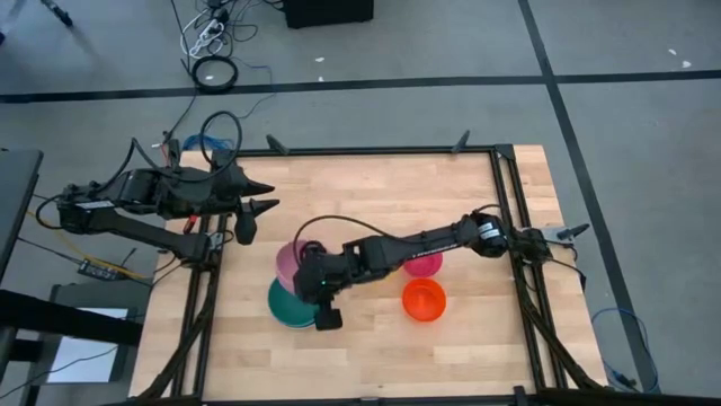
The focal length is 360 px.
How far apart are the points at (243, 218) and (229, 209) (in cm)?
4.7
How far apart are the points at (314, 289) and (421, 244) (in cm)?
23.0
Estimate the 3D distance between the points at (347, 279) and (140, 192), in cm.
39.6
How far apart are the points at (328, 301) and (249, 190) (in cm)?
28.6
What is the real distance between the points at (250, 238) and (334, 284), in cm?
18.8
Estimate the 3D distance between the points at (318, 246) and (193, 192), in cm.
31.4
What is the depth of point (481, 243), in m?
0.694
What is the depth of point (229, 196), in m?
0.656
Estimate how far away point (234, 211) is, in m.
0.697
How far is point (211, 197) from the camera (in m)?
0.653
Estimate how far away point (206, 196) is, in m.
0.654
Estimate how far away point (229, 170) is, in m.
0.642
